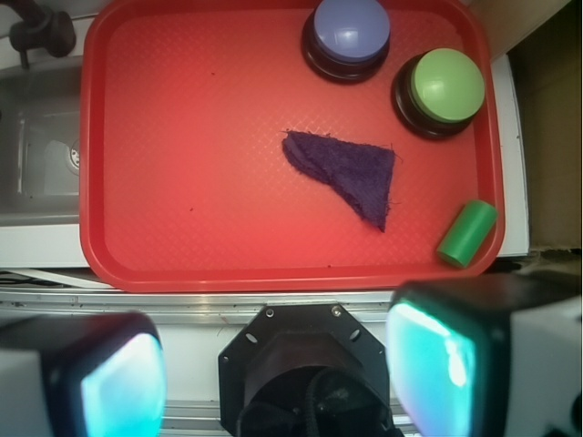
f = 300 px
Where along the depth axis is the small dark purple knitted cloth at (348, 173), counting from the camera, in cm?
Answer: ~28.0 cm
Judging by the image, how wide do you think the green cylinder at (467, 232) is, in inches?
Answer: ~1.3 in
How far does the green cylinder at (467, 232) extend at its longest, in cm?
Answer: ~6.7 cm
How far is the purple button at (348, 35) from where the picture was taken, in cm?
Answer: ~26.5 cm
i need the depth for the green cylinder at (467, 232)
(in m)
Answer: ~0.274 m
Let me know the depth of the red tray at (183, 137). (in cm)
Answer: ~29.3 cm
